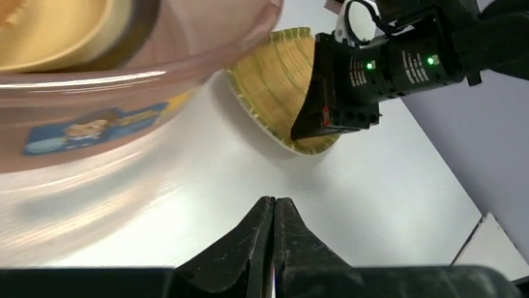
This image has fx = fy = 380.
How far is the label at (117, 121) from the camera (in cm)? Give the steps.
Actual span ~ 12.5 cm
Edge pixels: (24, 146), (182, 105)
Span in the image = sqrt((182 - 24)**2 + (146 - 105)**2) = 163 px
Depth = focal length * actual span / span in the image = 380 * 12.5 / 163 = 29.1 cm
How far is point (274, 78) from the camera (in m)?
0.482
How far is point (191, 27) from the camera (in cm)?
45.1
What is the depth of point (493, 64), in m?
0.276
